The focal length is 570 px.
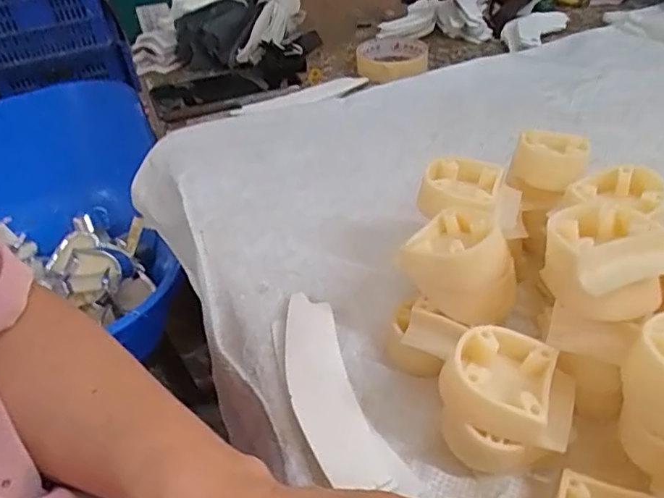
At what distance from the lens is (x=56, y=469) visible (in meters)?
0.268

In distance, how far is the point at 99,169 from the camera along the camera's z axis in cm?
90.1

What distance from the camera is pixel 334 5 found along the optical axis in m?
0.936

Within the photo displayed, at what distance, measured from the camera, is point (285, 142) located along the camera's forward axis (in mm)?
551

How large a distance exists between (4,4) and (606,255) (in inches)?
81.89

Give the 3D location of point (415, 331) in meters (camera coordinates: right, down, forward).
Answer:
(0.049, 0.048, 0.332)

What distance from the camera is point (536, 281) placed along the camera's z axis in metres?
0.384

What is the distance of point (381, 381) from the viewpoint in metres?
0.341

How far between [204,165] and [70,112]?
443 mm

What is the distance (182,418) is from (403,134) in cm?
37.3

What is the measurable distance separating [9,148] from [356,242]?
0.703 m

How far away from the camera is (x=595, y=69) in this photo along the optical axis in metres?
0.627

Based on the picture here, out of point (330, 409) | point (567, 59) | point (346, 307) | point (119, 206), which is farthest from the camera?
point (119, 206)

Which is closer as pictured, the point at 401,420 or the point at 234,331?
the point at 401,420

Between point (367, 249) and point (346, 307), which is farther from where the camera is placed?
point (367, 249)

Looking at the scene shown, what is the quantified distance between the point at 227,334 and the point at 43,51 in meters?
1.828

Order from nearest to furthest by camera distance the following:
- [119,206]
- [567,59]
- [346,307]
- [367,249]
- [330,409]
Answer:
1. [330,409]
2. [346,307]
3. [367,249]
4. [567,59]
5. [119,206]

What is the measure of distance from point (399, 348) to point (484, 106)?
338 millimetres

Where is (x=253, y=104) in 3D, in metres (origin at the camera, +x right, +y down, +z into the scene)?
(-0.085, -0.156, 0.625)

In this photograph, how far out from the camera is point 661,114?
0.559m

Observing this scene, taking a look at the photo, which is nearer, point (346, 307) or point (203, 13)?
point (346, 307)

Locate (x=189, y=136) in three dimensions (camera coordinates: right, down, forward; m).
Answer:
(-0.141, -0.112, 0.578)

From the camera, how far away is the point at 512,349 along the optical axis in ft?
0.930
